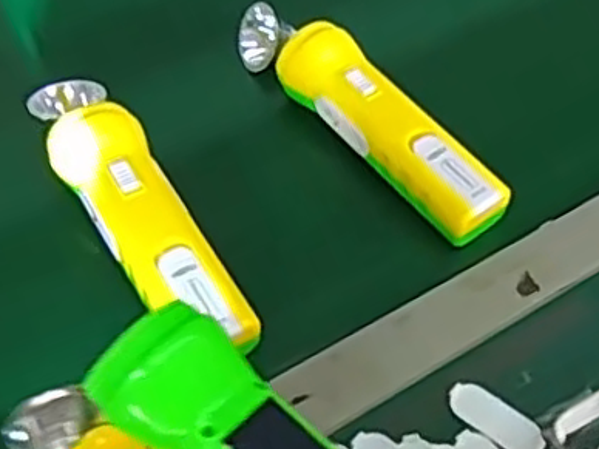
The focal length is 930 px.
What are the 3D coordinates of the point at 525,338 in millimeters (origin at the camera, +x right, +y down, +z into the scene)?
(120, 61, 489)

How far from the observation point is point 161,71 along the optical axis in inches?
26.89

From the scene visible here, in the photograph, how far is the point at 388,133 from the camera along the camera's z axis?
53.7 centimetres

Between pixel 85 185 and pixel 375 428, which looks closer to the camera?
pixel 375 428

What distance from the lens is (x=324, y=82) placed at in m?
0.557

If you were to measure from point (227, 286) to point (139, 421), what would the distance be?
0.176 metres

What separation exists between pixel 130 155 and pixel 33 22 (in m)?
0.194

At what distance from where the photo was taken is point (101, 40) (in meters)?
0.674

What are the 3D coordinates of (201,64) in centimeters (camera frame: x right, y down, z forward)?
(-7.2, -11.9, 69.8)

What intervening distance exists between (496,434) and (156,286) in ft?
0.600

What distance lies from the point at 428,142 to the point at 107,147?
0.178 meters

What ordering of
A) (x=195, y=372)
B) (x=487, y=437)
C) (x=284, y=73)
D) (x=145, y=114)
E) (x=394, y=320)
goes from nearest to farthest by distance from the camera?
1. (x=195, y=372)
2. (x=487, y=437)
3. (x=394, y=320)
4. (x=284, y=73)
5. (x=145, y=114)

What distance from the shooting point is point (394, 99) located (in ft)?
1.804

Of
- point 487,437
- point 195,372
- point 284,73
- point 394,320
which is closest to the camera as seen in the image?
point 195,372

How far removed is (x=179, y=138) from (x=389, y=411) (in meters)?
0.283

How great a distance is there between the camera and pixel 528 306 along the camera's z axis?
1.636 ft

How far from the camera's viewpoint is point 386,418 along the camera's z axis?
0.453 m

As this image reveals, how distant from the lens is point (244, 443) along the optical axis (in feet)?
1.014

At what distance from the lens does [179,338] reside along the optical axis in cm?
32.1

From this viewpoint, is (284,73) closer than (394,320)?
No

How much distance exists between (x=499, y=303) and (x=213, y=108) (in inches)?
10.94

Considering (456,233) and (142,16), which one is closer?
(456,233)

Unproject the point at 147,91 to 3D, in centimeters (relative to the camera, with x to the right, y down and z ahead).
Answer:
(-10.7, -9.5, 67.2)
